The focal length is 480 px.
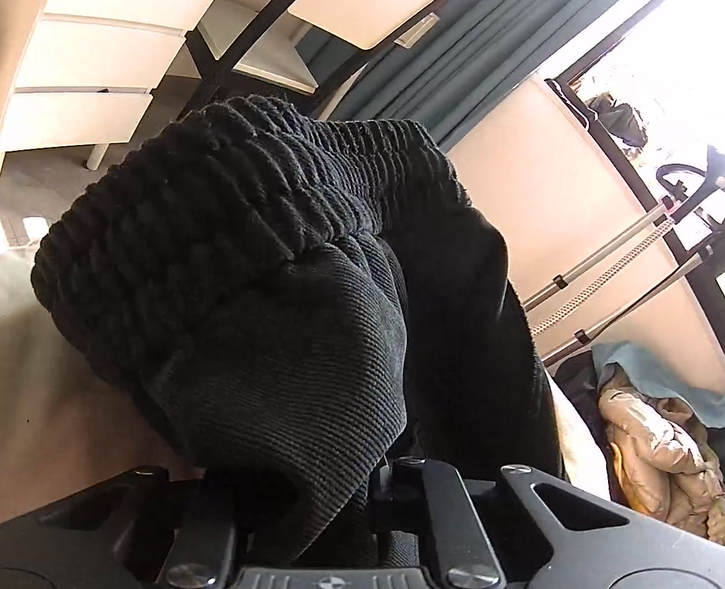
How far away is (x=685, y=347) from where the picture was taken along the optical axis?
132.6cm

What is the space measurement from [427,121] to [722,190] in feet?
3.078

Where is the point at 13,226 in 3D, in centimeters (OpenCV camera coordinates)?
(-71.3, -15.3, 79.3)

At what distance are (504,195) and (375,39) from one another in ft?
2.296

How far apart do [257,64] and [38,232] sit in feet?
2.061

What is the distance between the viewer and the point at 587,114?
141.4 cm

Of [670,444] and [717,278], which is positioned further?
[717,278]

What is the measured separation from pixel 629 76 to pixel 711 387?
1109mm

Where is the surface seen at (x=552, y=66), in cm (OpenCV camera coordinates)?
(64.7, -77.3, 139.7)

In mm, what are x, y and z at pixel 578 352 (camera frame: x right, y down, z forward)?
(656, 168, 1344)

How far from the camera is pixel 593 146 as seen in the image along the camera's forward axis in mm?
1352

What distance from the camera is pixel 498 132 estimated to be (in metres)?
1.485

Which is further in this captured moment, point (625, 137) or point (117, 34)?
point (625, 137)

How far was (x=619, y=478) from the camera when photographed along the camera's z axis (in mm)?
989

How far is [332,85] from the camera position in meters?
1.171

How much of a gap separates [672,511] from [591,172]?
3.368 ft

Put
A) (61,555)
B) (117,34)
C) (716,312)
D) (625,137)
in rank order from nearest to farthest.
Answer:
1. (61,555)
2. (117,34)
3. (716,312)
4. (625,137)

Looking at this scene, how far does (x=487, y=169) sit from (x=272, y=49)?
793 millimetres

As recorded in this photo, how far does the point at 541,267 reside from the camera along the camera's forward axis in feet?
4.904

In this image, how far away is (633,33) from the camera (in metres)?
1.323

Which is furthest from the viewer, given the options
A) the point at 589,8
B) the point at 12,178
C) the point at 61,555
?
the point at 589,8

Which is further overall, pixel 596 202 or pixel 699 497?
pixel 596 202

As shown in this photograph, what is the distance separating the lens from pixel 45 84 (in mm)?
680
